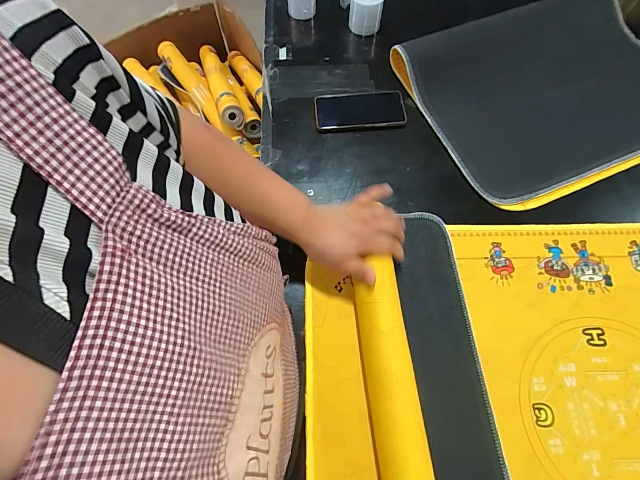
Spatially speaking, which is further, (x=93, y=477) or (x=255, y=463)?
(x=255, y=463)

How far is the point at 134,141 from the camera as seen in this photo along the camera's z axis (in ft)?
0.678

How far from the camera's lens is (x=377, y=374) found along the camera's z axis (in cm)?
39.9

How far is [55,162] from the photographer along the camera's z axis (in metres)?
0.157

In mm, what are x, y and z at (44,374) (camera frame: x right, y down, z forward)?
(-117, 57, 139)

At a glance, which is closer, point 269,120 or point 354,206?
point 354,206

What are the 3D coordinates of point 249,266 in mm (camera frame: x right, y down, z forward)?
(-54, 20, 250)

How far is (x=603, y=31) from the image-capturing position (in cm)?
66.3

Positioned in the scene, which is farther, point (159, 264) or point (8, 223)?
point (159, 264)

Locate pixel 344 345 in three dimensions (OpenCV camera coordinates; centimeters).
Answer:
(3.4, 14.7, 45.5)

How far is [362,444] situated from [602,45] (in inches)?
34.38

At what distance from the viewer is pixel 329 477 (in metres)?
0.392

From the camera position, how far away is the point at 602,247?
50.7 cm

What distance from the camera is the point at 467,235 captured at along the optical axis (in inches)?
20.24

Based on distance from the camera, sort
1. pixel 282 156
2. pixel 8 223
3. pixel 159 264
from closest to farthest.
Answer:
pixel 8 223 → pixel 159 264 → pixel 282 156

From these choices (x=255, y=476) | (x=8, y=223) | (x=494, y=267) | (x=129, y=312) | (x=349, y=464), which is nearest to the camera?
(x=8, y=223)

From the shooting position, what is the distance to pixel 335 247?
1.402ft

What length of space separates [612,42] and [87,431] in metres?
0.998

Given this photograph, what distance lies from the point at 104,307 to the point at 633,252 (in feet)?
2.230

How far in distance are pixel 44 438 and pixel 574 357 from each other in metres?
0.565

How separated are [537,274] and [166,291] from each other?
1.689 feet

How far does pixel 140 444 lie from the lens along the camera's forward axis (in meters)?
0.164

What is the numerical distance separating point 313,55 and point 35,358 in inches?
28.24
